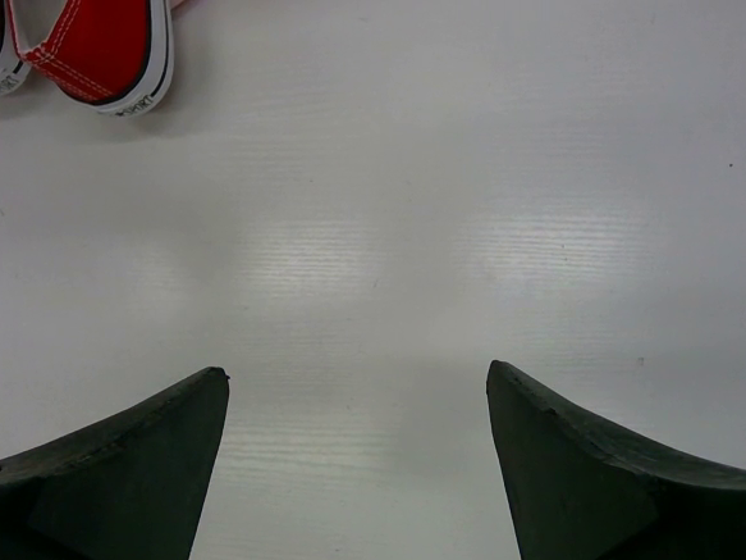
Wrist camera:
Is 550 millimetres more than the distance from the fingertips to the shoe at (105, 50)?
=> Yes
